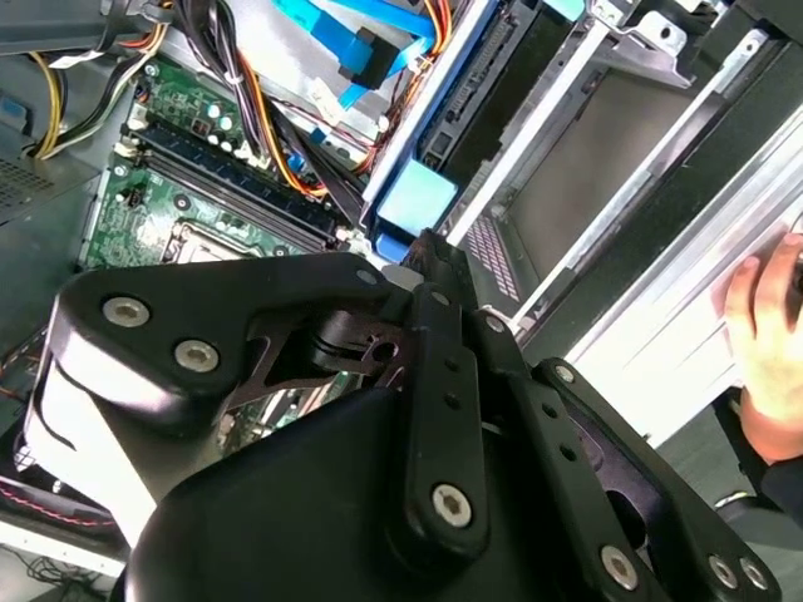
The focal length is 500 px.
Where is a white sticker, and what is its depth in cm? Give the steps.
Location: (324, 99)
Edges: (313, 84), (339, 122)
Span in pixels = √((339 - 313)² + (122 - 84)²) = 46 px
Actual span ≈ 2.5 cm
Distance from the camera = focal length · actual span / span in pixels = 500 · 2.5 / 46 = 27.2 cm
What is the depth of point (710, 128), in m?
0.163
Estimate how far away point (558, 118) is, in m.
0.320
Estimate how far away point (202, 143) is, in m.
0.318
